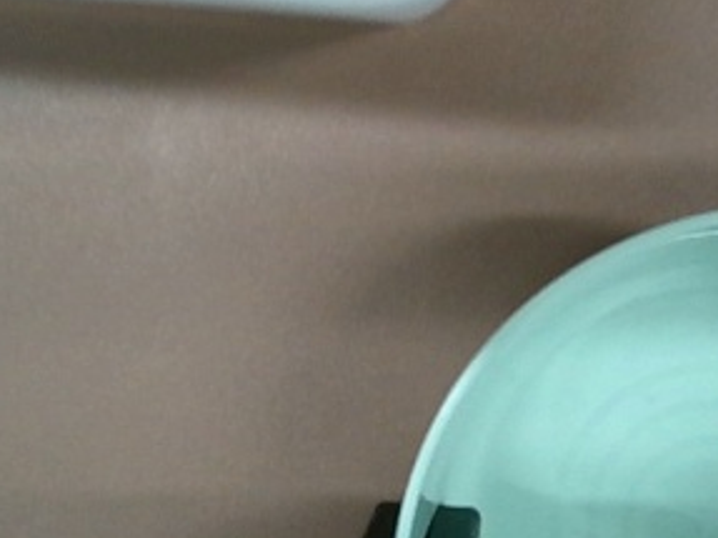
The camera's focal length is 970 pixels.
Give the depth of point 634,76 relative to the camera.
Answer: about 16.3 centimeters
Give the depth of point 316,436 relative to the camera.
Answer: about 18.0 centimeters
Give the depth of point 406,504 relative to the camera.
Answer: about 14.1 centimeters
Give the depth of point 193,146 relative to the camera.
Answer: about 17.4 centimeters
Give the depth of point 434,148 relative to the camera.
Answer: about 16.9 centimeters
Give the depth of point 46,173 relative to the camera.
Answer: about 17.8 centimeters
